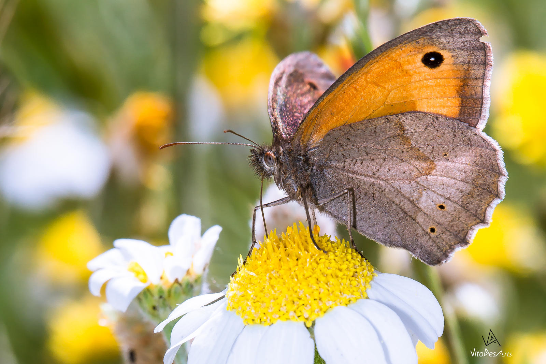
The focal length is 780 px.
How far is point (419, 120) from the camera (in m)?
0.088
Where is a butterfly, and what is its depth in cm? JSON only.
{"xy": [390, 141], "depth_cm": 9.0}
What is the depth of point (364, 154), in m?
0.091
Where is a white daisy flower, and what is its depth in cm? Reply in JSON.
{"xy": [154, 264], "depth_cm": 8.0}
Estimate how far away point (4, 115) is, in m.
0.109
